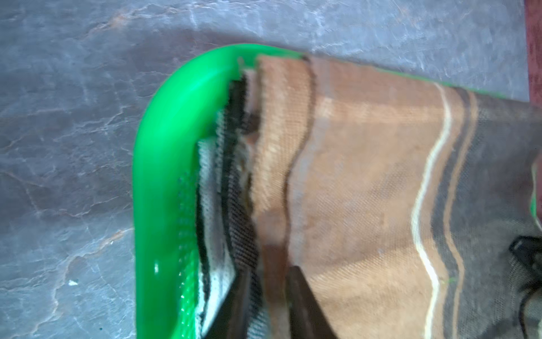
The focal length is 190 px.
Q1. I need to center on the cloth at pixel <390, 188>. Shift left or right?
A1. right

Q2. Depth reading at the cloth at pixel <390, 188>? Use inches.
A2. 5.0 inches

Q3. by how far is the cloth at pixel <390, 188> above or below the gripper axis in the wrist cam image
Use inches.
A3. up 0.7 inches

